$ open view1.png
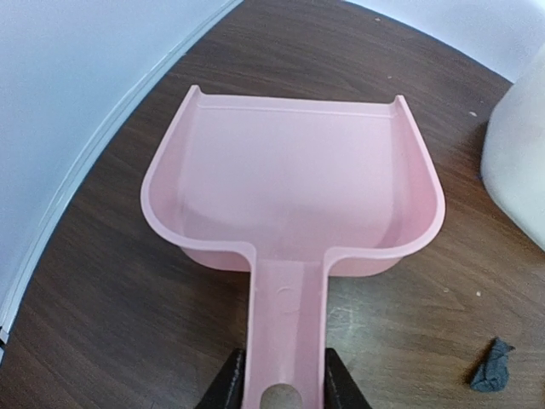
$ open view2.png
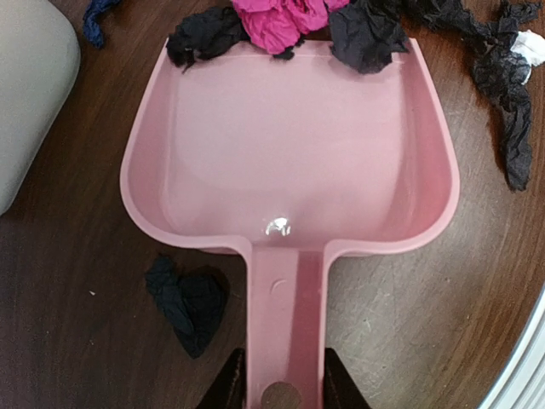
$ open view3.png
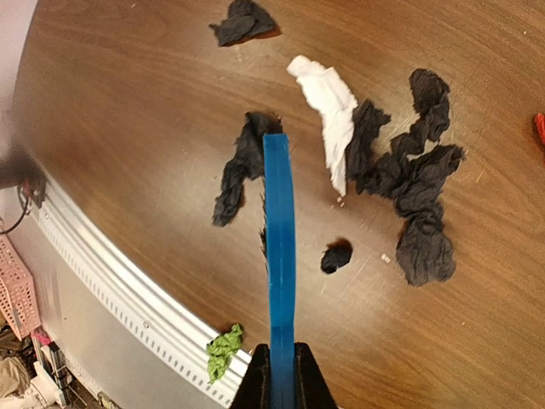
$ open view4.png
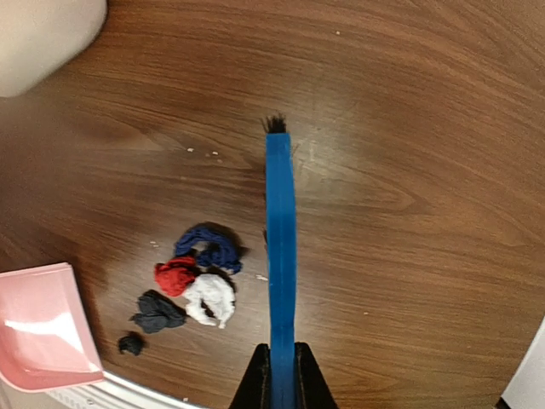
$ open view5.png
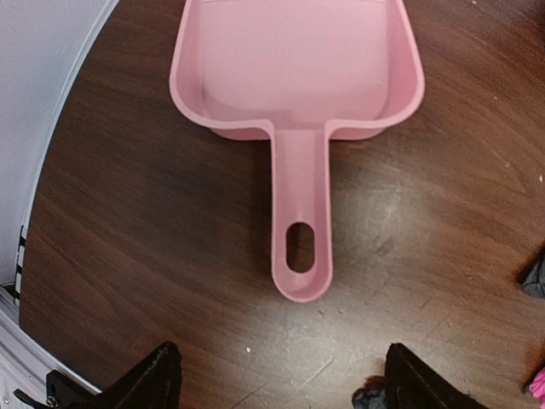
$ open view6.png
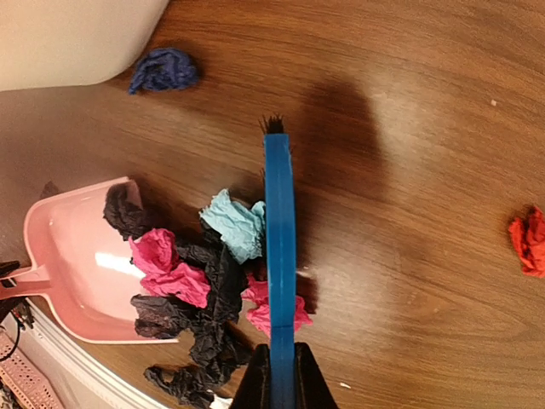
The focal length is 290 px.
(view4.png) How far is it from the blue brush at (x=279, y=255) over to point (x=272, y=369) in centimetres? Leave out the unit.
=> 3.4
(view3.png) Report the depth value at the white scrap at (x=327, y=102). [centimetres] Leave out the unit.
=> 20.6
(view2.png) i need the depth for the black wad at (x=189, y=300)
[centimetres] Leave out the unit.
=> 14.4
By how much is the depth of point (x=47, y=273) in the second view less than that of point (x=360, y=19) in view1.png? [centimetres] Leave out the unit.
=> 20.3
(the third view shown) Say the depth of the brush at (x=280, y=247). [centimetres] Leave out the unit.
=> 7.5
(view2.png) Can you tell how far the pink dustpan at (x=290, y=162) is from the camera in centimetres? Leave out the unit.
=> 13.6
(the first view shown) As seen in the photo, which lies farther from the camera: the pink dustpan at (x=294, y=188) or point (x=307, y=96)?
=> point (x=307, y=96)
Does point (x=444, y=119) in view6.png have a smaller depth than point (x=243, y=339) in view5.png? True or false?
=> True
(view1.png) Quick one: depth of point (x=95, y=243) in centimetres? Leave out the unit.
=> 19.4
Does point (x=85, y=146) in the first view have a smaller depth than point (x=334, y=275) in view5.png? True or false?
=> False
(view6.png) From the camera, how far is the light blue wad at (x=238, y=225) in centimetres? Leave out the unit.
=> 16.2
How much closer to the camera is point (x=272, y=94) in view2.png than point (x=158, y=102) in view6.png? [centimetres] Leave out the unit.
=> 3.7
